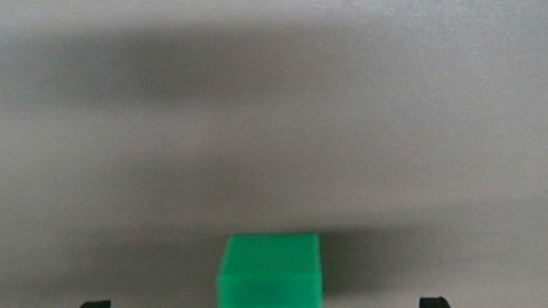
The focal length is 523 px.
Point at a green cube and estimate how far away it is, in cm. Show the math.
Pixel: (269, 299)
Edges: (217, 300), (322, 298)
Apparent span = √((322 − 217)² + (300 − 298)²) = 105 px
Physical span ≈ 3.5 cm
Distance = focal length × physical span / apparent span = 523 × 3.5 / 105 = 17.4 cm
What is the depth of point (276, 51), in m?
0.190
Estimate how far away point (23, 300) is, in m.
0.212
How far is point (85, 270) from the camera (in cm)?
20.9
